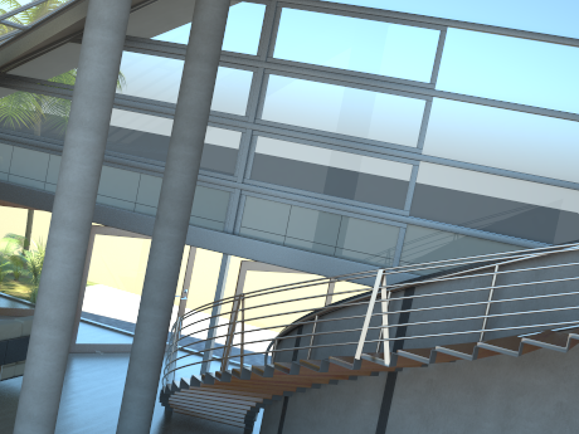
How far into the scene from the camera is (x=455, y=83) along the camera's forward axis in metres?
15.5

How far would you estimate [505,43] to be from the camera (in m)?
15.3

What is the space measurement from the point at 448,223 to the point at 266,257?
258cm

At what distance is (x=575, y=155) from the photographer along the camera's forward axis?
15.2m

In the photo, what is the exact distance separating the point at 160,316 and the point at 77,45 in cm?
653

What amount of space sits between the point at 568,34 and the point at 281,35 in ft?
12.9

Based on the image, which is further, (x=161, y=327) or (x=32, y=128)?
(x=32, y=128)

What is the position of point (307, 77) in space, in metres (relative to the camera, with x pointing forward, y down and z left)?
(15.95, -1.98, -0.25)

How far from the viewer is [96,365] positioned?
16172 millimetres

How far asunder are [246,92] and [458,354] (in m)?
7.86

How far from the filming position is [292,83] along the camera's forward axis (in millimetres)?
16043

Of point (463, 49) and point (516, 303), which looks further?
point (463, 49)

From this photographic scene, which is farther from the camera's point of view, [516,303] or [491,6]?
[491,6]

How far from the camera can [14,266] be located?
725 inches

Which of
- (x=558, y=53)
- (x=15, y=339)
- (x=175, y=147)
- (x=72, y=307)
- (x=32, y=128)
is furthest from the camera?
(x=32, y=128)

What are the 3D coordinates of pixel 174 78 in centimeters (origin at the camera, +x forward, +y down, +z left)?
(1664, -207, 172)

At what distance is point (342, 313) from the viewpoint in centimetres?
1165

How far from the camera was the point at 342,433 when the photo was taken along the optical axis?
1141cm

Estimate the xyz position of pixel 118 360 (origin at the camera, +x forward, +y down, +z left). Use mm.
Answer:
(16817, 2184, 2595)

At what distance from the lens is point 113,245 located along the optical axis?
16.9 meters

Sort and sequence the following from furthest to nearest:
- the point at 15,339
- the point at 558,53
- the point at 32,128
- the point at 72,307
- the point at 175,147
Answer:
the point at 32,128, the point at 558,53, the point at 15,339, the point at 175,147, the point at 72,307

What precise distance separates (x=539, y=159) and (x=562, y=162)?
0.30 metres

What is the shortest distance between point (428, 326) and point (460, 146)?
5.22 metres
